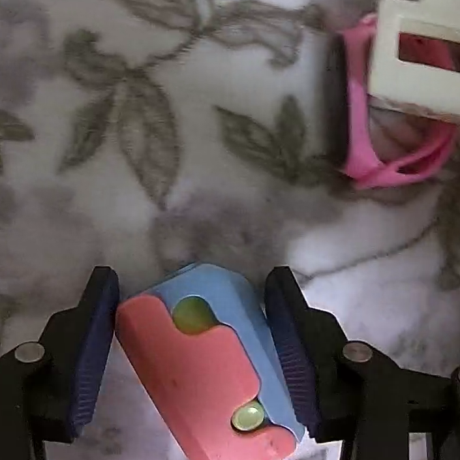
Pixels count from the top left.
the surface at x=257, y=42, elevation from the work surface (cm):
0.0
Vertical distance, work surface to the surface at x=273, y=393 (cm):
1.8
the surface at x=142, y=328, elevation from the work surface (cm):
2.1
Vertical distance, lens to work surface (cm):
13.0
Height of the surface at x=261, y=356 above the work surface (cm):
1.8
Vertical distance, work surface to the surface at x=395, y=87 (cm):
3.2
